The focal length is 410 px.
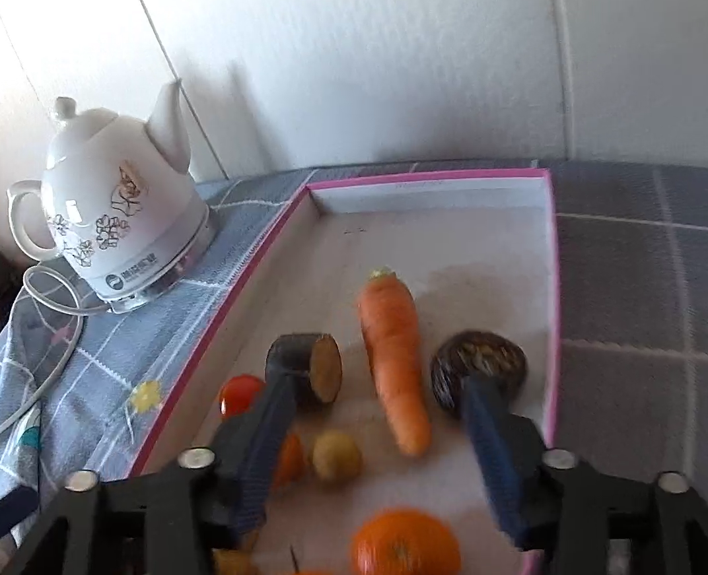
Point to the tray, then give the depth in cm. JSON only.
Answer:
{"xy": [431, 196], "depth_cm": 28.0}

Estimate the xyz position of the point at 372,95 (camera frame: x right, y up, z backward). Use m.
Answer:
(0.014, 0.168, -0.326)

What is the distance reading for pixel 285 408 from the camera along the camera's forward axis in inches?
4.19

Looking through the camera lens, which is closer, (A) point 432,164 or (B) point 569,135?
(B) point 569,135

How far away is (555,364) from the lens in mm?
147

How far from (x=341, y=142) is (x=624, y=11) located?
0.924 ft

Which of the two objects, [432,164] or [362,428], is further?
[432,164]

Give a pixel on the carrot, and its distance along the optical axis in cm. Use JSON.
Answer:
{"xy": [393, 358], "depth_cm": 18.2}

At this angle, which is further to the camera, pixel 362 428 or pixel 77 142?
pixel 77 142

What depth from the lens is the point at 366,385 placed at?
0.205 m

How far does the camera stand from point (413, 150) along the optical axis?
13.91 inches

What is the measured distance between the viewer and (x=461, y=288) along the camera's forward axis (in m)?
0.229

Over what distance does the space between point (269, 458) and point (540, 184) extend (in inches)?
9.10

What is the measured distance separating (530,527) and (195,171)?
53.1 centimetres

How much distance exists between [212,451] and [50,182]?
1.075 ft

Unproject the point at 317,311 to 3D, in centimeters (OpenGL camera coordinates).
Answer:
(-2.3, -1.5, -25.4)

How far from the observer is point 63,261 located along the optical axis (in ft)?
1.386

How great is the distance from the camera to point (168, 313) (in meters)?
0.307

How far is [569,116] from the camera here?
0.877ft
